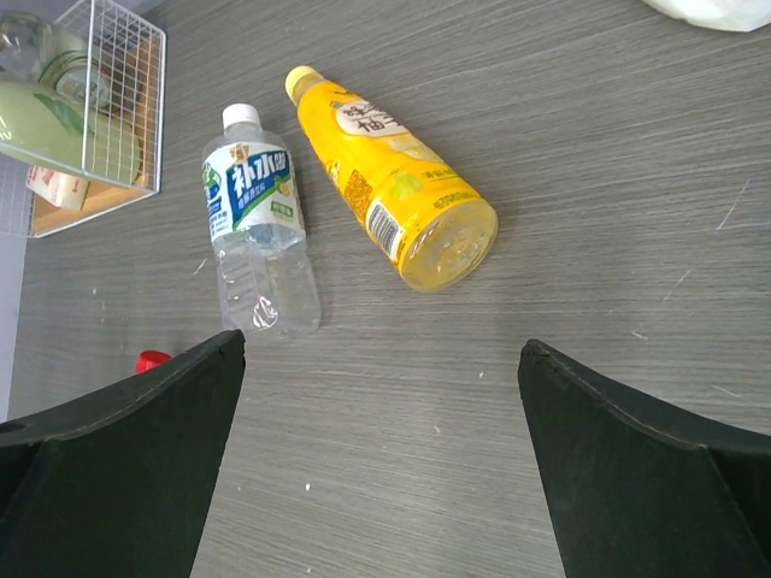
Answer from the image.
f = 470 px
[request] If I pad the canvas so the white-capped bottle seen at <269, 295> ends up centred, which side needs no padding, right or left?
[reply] Right
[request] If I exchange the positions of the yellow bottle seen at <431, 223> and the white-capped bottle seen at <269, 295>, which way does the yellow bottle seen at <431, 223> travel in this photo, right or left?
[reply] Left
